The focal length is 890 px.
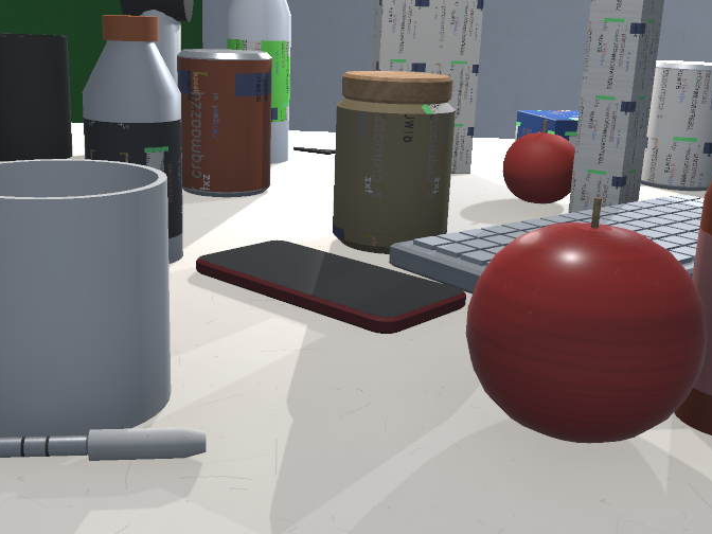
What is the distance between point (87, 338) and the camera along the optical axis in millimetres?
291

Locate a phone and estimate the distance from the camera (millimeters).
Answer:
[334, 285], 456 millimeters

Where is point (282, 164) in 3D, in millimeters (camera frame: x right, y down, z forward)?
(-71, -98, 857)

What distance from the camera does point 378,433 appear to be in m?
0.315

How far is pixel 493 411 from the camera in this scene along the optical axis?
0.337m

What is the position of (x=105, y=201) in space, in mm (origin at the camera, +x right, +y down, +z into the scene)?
(-80, -21, 284)

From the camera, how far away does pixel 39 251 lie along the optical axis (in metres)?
0.279

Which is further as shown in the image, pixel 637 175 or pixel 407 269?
pixel 637 175

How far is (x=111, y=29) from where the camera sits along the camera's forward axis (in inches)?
18.80

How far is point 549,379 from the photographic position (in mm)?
284

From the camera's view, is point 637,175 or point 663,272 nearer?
point 663,272

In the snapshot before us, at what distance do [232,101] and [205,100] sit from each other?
21mm

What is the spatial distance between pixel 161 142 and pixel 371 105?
0.412 feet

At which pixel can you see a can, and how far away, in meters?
[687,124], 0.786 meters

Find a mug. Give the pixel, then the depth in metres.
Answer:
[42, 294], 0.283 metres

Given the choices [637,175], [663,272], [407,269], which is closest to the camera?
[663,272]

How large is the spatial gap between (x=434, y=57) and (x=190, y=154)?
0.254m

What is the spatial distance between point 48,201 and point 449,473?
15.4cm

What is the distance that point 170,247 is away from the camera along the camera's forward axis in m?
0.509

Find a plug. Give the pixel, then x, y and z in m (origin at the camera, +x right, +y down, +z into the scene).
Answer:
(108, 444), at (-0.079, 0.057, 0.283)

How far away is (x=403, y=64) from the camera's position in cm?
80.8
